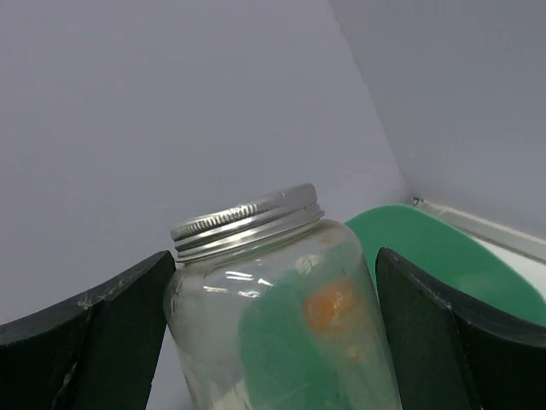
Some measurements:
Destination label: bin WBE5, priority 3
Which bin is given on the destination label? WBE5
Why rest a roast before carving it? Resting lets the juices settle back into the meat so less runs out when it's cut.
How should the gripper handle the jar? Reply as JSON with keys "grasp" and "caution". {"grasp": "close the fingers on both sides of the body, below the lid", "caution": "use moderate force, it may be glass and could slip or crack"}
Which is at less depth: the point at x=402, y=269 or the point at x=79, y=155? the point at x=402, y=269
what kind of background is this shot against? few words Plain grey, wall-like surfaces
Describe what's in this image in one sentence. A clear jar with a metal lid sits tilted between two black gripper fingers, with a round green object behind it and plain grey surfaces around.
